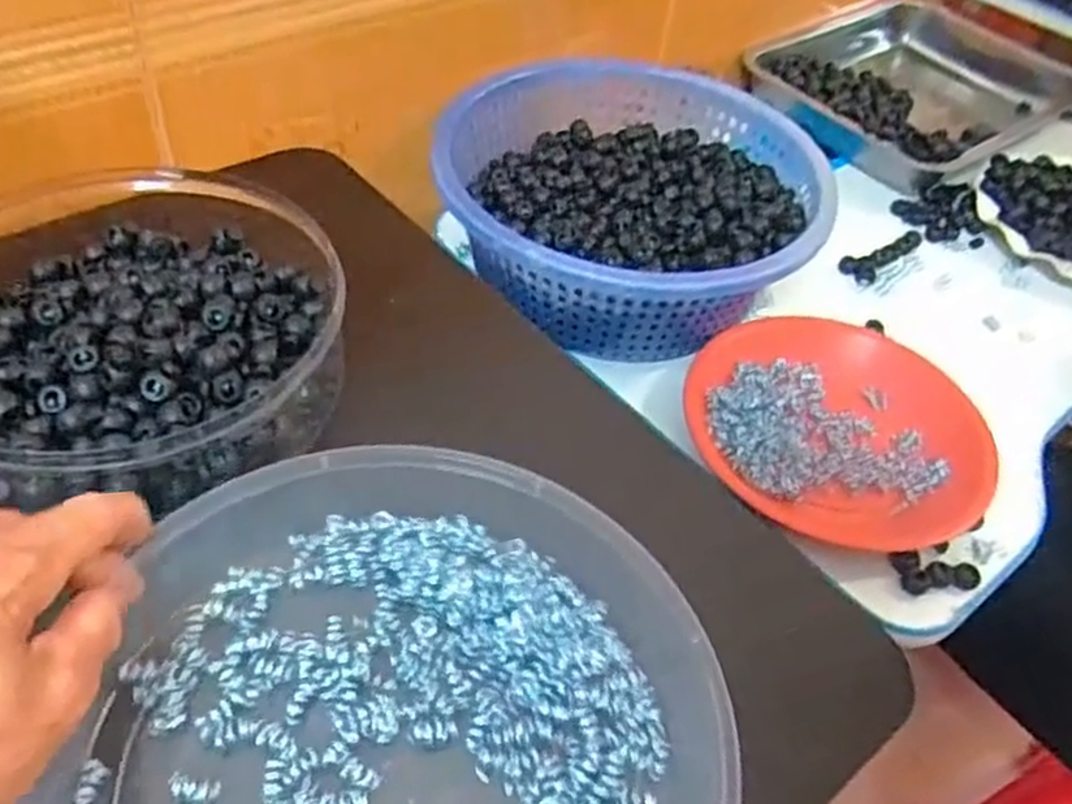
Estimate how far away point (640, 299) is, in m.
0.604
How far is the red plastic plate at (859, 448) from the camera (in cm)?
56.9
